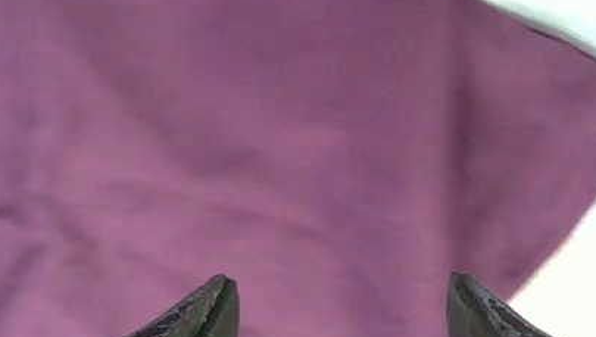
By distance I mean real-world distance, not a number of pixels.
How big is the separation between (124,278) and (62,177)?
6.1 cm

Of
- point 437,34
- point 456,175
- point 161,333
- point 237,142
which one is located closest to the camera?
point 161,333

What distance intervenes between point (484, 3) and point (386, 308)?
14.4 cm

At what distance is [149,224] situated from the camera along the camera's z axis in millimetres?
315

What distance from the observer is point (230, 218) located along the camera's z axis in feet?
0.97

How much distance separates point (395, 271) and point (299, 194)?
2.11 inches

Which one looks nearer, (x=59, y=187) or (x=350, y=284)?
(x=350, y=284)

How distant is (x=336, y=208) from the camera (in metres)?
0.27

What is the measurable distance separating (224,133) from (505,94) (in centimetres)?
11.7

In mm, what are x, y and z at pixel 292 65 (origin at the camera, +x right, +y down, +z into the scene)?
(-2, -39, 248)

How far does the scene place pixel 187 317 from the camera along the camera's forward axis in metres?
0.11

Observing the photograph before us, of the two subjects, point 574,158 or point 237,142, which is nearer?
point 574,158

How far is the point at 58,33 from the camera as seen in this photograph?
0.920ft

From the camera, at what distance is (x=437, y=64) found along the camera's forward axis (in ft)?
0.74

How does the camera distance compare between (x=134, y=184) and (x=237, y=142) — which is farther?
(x=134, y=184)

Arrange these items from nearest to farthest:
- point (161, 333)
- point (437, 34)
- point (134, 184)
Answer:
point (161, 333) < point (437, 34) < point (134, 184)

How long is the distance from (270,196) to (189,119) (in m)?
0.05

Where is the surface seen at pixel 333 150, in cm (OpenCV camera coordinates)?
(1.5, -0.7, 25.9)

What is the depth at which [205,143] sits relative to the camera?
0.28 meters

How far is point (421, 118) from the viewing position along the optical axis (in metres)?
0.24

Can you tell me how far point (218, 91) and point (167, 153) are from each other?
0.142 ft

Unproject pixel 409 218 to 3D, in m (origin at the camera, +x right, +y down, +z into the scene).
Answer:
(0.047, 0.021, 0.261)

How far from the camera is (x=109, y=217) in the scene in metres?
0.32
